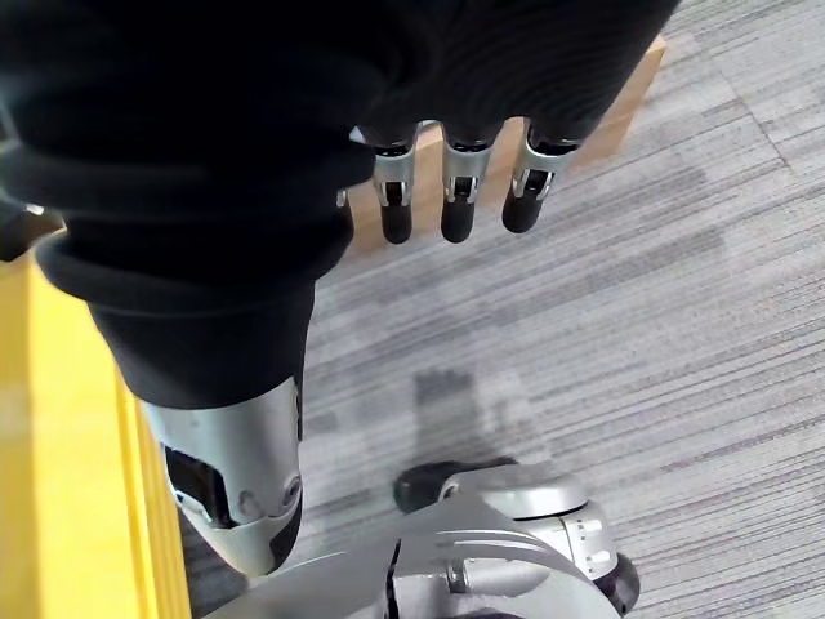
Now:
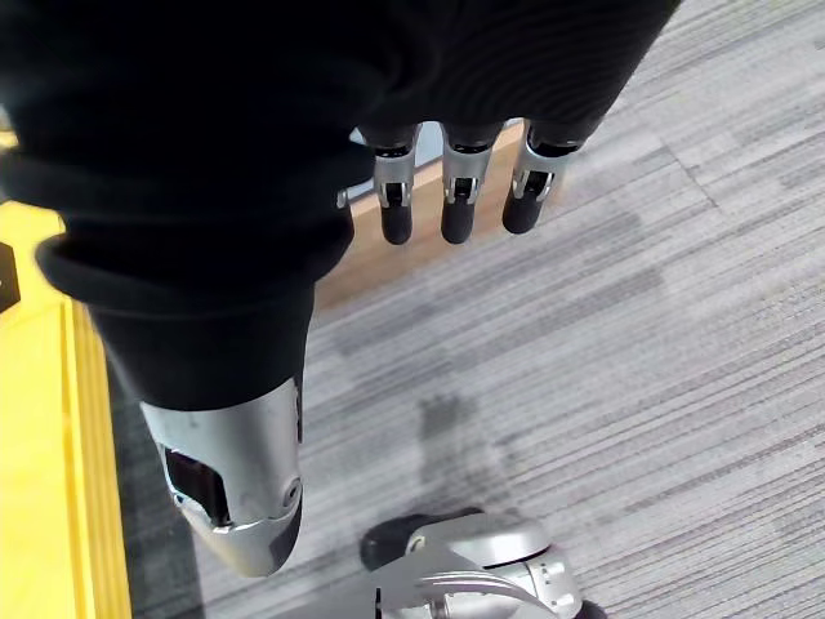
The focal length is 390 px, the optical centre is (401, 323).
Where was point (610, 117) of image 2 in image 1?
[681, 62]
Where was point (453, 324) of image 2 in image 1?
[495, 277]
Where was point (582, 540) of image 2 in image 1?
[614, 495]
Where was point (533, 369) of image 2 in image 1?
[577, 327]
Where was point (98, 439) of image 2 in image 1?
hidden
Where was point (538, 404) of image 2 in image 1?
[579, 362]
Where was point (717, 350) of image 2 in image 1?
[773, 316]
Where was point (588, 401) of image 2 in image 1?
[632, 362]
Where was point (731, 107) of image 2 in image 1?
[810, 61]
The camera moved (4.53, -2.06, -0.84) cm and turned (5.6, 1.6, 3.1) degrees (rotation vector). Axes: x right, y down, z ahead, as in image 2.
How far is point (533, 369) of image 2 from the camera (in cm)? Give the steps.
Same point in image 1: (577, 327)
Lens distortion: small
Corrected for the turn = (577, 327) rotated by (-5.6, -1.6, -3.1) degrees = (566, 356)
Shift in x = 566 − 533 = 33 px
Pixels from centre = 566 − 401 = 165 px
Depth = (focal length × move right − pixels from centre × move ahead) / shift = (390 × 4.53 − 165 × (-0.84)) / 33 = (1766.7 − (-138.6)) / 33 = 1905.3 / 33 = 57.7 cm
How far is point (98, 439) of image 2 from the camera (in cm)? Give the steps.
Same point in image 1: hidden, so can't triangulate
Depth by eye ≈ 49.7 cm
